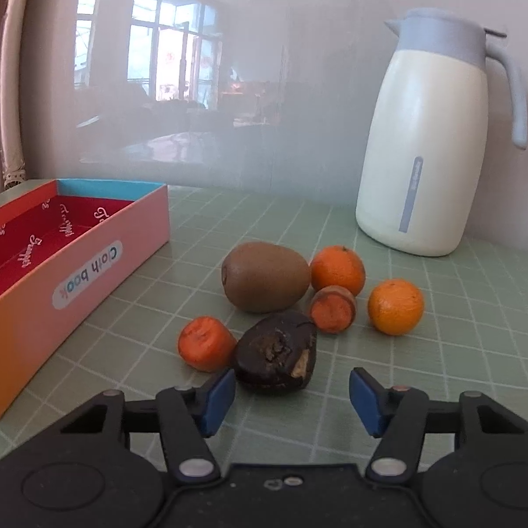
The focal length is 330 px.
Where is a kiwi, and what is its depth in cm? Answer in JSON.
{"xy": [265, 277], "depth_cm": 20.7}
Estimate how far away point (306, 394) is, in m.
0.174
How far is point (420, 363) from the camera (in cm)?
20.0
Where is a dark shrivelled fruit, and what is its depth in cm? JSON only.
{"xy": [276, 352], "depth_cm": 16.5}
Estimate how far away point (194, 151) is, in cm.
46.7
